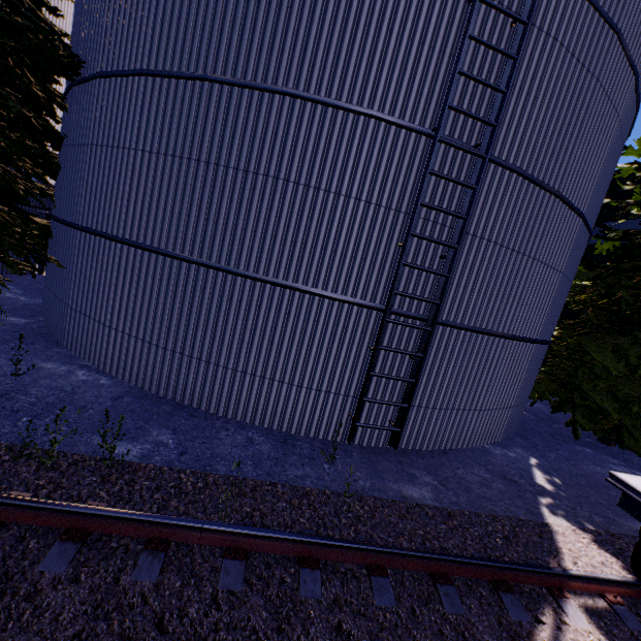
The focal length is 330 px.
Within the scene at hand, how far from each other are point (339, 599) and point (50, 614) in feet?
7.99

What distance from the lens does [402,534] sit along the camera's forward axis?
429 cm

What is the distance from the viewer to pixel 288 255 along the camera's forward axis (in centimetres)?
593

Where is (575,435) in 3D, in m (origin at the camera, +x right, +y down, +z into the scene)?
(7.52, 3.39, 9.72)

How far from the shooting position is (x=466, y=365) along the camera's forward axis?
7.05 meters

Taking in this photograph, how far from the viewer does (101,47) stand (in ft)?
22.1

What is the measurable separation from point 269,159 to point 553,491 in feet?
28.0

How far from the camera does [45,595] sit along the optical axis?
105 inches

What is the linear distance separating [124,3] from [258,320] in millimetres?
6581

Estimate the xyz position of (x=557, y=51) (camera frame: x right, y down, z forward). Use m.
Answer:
(4.24, -4.81, 5.97)

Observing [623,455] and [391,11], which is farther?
[623,455]

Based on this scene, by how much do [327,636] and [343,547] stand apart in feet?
2.76

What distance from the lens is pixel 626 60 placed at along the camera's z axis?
22.8 ft

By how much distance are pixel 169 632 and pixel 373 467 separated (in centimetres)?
402

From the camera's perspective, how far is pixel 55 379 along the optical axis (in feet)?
20.4

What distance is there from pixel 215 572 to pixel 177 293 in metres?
4.62

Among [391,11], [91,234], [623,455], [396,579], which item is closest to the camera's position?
[396,579]

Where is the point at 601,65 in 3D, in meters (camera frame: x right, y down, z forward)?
(5.47, -4.97, 6.51)

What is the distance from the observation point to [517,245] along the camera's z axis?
6788 mm

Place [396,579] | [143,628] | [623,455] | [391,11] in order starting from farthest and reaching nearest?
[623,455], [391,11], [396,579], [143,628]

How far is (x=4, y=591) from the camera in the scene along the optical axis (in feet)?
8.56

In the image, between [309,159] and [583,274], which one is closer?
[309,159]

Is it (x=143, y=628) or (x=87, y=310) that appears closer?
(x=143, y=628)
